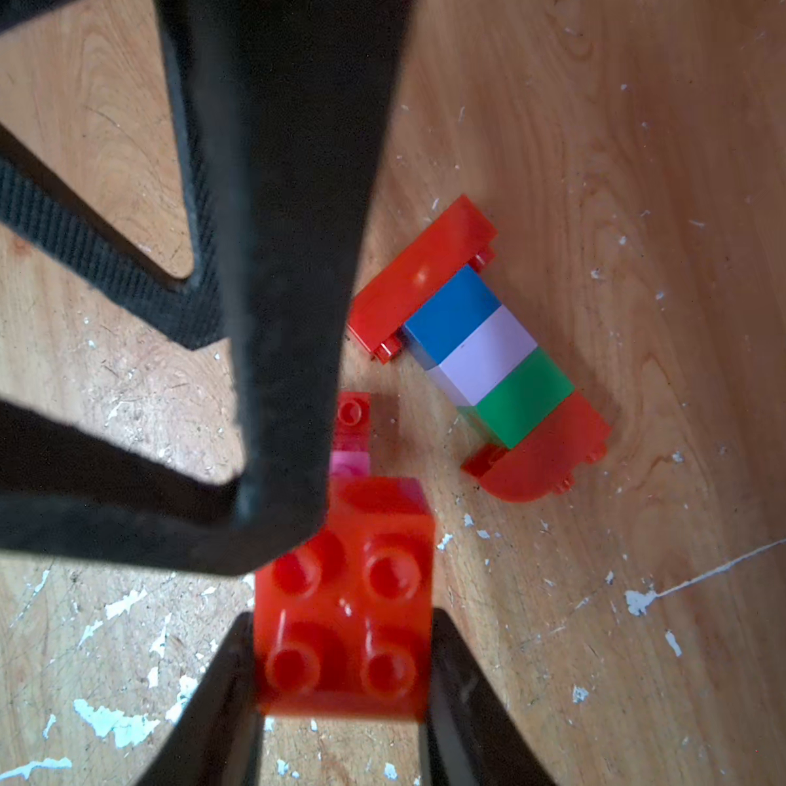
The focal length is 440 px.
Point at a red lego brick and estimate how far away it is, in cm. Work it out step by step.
Pixel: (344, 596)
Edge pixels: (255, 592), (431, 600)
Size in the image = √((431 - 255)² + (600 - 592)²) = 176 px
Actual size ≈ 2.9 cm
Distance = focal length × actual size / size in the image = 440 × 2.9 / 176 = 7.2 cm
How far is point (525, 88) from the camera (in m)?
0.197
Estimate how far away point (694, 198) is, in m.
0.191
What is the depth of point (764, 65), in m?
0.191
